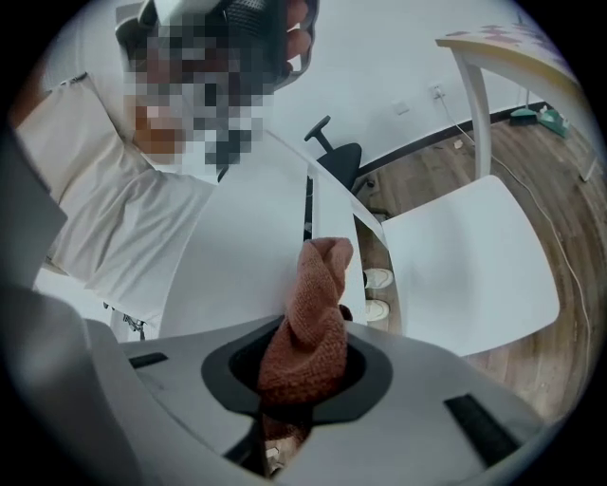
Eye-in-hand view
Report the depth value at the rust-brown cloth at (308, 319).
About 8.0 centimetres.
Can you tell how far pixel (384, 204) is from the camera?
About 94.2 centimetres.
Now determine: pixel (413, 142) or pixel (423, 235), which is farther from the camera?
Pixel (413, 142).
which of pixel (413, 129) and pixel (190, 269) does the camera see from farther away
Pixel (413, 129).
